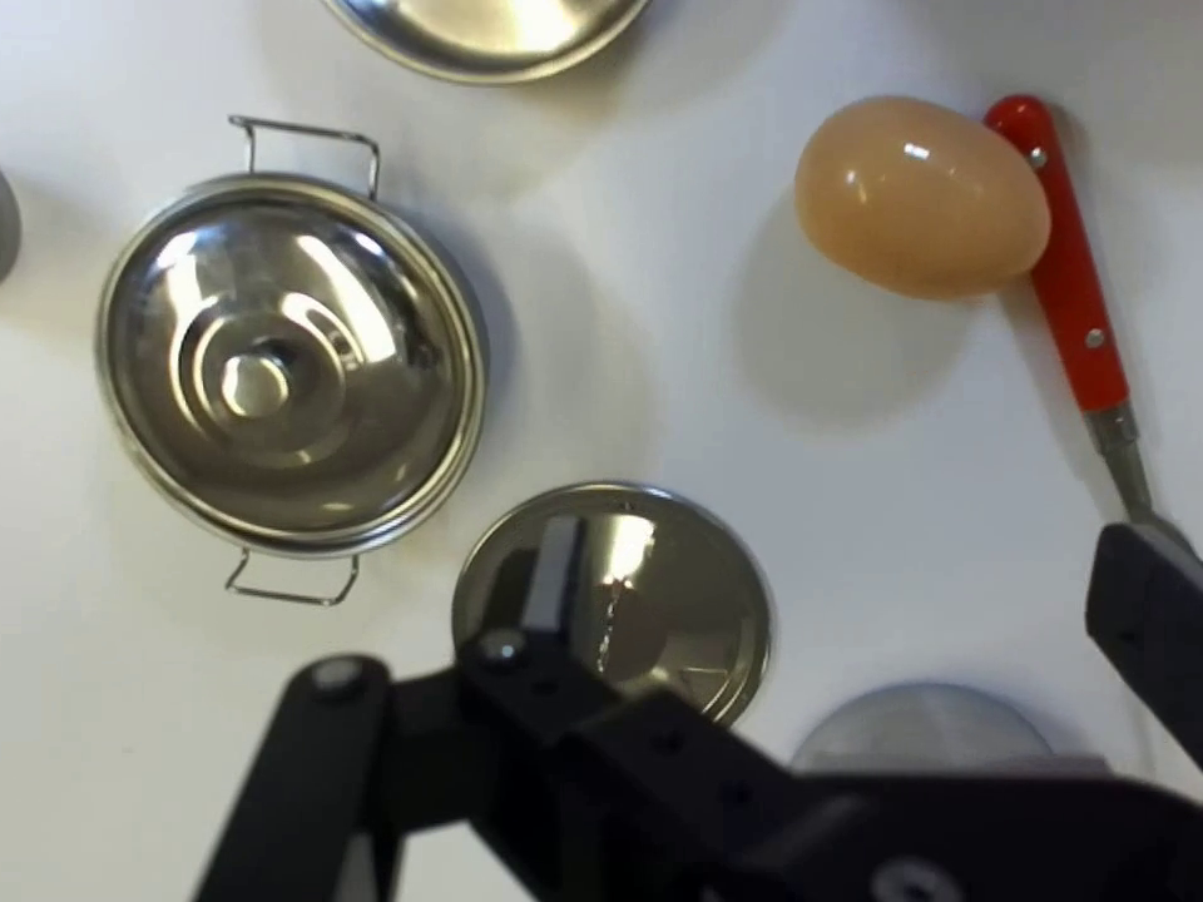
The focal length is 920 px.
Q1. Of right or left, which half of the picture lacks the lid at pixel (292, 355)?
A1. right

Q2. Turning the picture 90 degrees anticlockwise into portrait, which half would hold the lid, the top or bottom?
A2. bottom

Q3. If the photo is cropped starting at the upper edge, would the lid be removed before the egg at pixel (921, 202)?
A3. no

